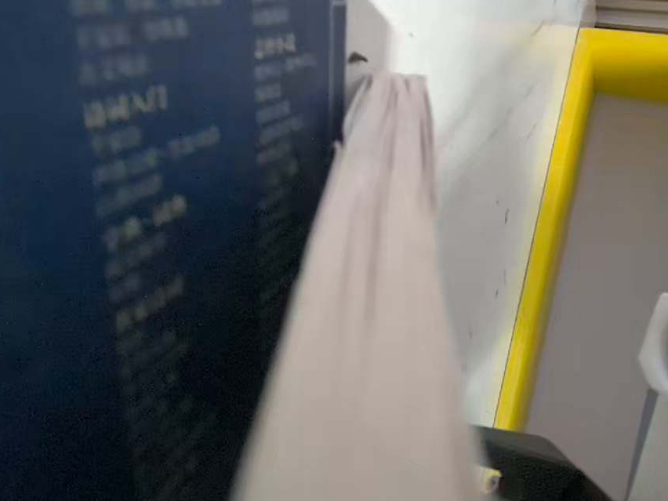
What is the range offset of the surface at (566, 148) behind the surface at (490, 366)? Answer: roughly 6.6 centimeters
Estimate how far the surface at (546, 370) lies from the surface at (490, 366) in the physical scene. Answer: roughly 31.4 centimeters
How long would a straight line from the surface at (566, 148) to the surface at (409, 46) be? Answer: roughly 37.2 centimeters
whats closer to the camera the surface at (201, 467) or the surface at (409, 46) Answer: the surface at (201, 467)
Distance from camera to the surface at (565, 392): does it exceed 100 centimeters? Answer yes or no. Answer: no
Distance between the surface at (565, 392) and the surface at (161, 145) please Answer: roughly 69.0 centimeters
